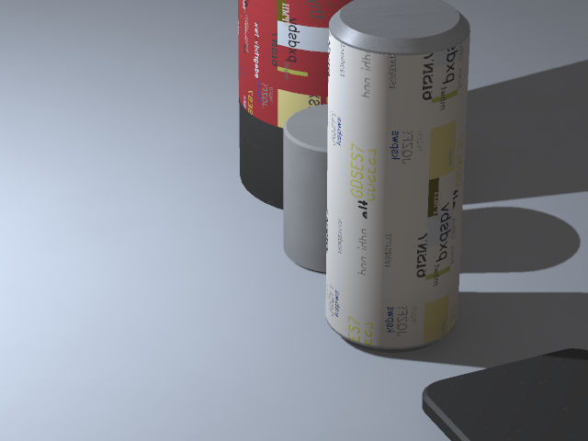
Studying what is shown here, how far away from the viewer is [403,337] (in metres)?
0.842

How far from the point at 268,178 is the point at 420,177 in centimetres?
15.7

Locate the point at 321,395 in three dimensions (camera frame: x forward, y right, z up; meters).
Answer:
(0.822, 0.010, -0.067)

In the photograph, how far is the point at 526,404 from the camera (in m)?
0.801

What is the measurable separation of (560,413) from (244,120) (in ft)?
0.772

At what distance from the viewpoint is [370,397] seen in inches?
32.31

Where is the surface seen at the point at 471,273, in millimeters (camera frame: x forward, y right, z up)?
(907, 75, -22)

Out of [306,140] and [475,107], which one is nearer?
[306,140]

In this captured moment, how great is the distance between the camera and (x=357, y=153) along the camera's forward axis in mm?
810

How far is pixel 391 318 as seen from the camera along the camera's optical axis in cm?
83.8

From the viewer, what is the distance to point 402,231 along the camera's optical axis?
0.820 meters

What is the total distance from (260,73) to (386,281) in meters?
0.147

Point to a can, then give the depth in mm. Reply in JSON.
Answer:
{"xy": [395, 171], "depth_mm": 808}

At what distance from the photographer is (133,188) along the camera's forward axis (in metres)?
0.976

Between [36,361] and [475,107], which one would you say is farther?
[475,107]

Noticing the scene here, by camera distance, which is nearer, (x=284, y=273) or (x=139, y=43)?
(x=284, y=273)

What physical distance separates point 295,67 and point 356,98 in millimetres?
126

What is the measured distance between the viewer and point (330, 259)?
2.776ft
